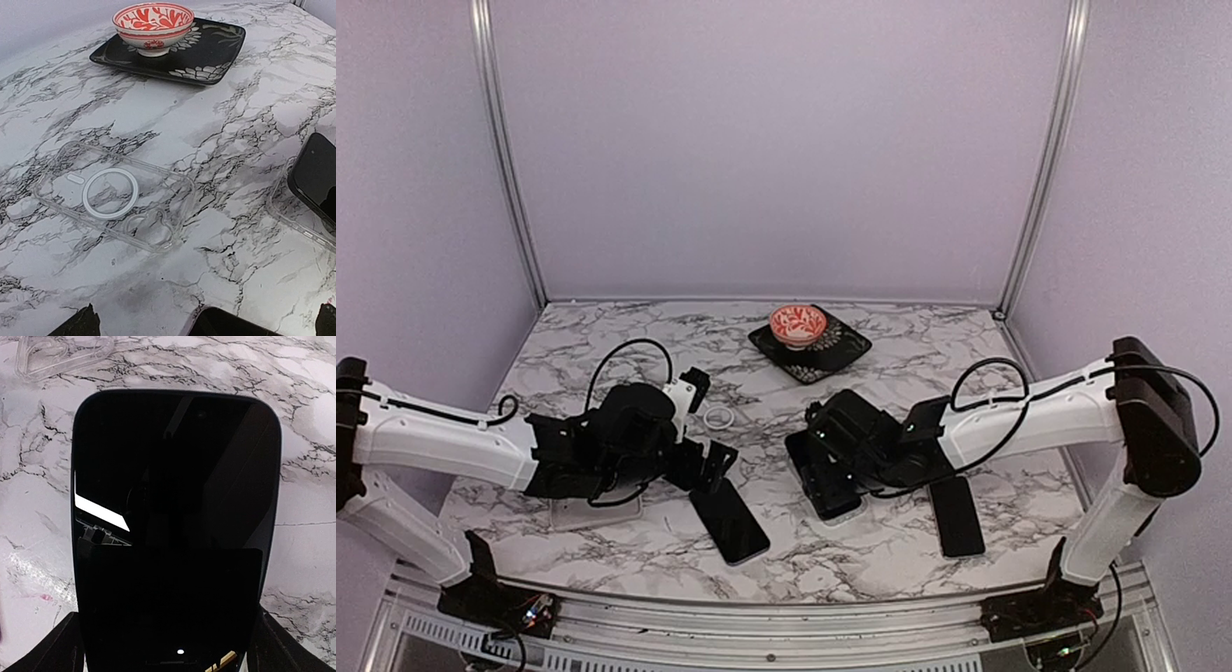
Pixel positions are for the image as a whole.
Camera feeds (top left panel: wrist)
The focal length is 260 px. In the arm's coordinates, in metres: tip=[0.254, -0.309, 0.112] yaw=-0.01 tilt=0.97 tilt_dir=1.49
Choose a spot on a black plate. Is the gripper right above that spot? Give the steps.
Black plate: pixel (207, 57)
Where the gripper would land: (193, 326)
Error right in the image ≈ 0.015 m
Error up in the image ≈ 0.341 m
Image right, in the arm's axes = (cos(yaw), sin(yaw)) = (cos(-0.01), sin(-0.01)) = (1.000, -0.010)
Image up, in the arm's axes = (-sin(yaw), cos(yaw)) = (0.010, 1.000)
Move = error right × image right + error up × image up = 0.015 × (1.000, -0.010) + 0.341 × (0.010, 1.000) = (0.018, 0.341) m
New position = tip + move = (0.254, -0.309) + (0.018, 0.341) = (0.272, 0.032) m
Distance to move = √(0.018² + 0.341²) = 0.341 m
Lined up (within 0.02 m)? 0.341 ≥ 0.02, so no
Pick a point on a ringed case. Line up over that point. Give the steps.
Ringed case: pixel (111, 195)
Where the gripper would land: (193, 326)
Error right in the image ≈ -0.077 m
Error up in the image ≈ 0.113 m
Image right, in the arm's axes = (cos(yaw), sin(yaw)) = (cos(-0.01), sin(-0.01)) = (1.000, -0.010)
Image up, in the arm's axes = (-sin(yaw), cos(yaw)) = (0.010, 1.000)
Move = error right × image right + error up × image up = -0.077 × (1.000, -0.010) + 0.113 × (0.010, 1.000) = (-0.076, 0.114) m
New position = tip + move = (0.254, -0.309) + (-0.076, 0.114) = (0.178, -0.195) m
Distance to move = √((-0.076)² + 0.114²) = 0.137 m
Lined up before moving (within 0.02 m)? 0.137 ≥ 0.02, so no
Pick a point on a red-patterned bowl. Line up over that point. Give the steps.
Red-patterned bowl: pixel (154, 22)
Where the gripper would land: (193, 326)
Error right in the image ≈ -0.073 m
Error up in the image ≈ 0.403 m
Image right, in the arm's axes = (cos(yaw), sin(yaw)) = (cos(-0.01), sin(-0.01)) = (1.000, -0.010)
Image up, in the arm's axes = (-sin(yaw), cos(yaw)) = (0.010, 1.000)
Move = error right × image right + error up × image up = -0.073 × (1.000, -0.010) + 0.403 × (0.010, 1.000) = (-0.069, 0.404) m
New position = tip + move = (0.254, -0.309) + (-0.069, 0.404) = (0.185, 0.095) m
Distance to move = √((-0.069)² + 0.404²) = 0.410 m
Lined up before moving (within 0.02 m)? 0.410 ≥ 0.02, so no
